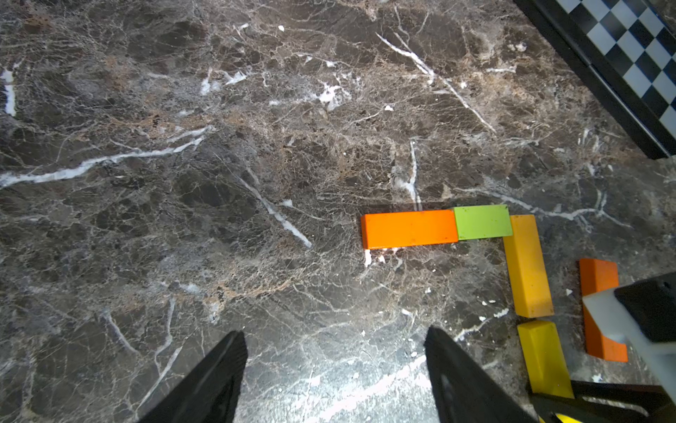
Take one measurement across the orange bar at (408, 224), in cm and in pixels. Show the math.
Actual span ~ 2.9 cm
Edge pixels: (408, 212), (410, 245)
Span in the image = sqrt((410 - 408)**2 + (245 - 212)**2) = 33 px
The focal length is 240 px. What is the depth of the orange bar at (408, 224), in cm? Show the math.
Distance from the camera = focal length * actual span / span in the image = 240 * 2.9 / 33 = 21.1 cm
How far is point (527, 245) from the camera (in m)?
0.233
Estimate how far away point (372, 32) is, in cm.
26.5
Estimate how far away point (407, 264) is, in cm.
22.3
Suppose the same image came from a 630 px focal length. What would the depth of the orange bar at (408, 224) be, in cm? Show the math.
Distance from the camera = focal length * actual span / span in the image = 630 * 2.9 / 33 = 55.4 cm
